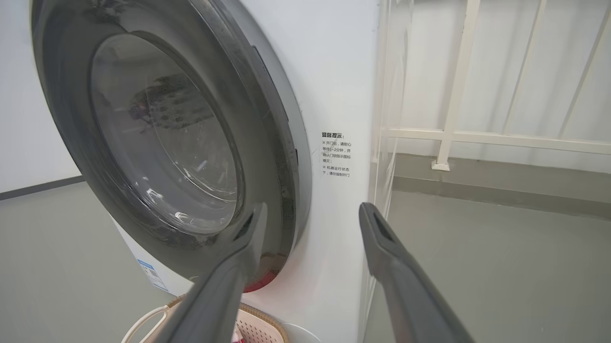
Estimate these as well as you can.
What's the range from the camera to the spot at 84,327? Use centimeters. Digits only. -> 60.5
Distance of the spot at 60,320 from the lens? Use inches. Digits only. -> 24.7
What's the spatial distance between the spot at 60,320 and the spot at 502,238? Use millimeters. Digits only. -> 1378
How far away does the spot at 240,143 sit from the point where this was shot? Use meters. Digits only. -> 0.234
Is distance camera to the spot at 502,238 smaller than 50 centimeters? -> nope
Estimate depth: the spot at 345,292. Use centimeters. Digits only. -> 33.6
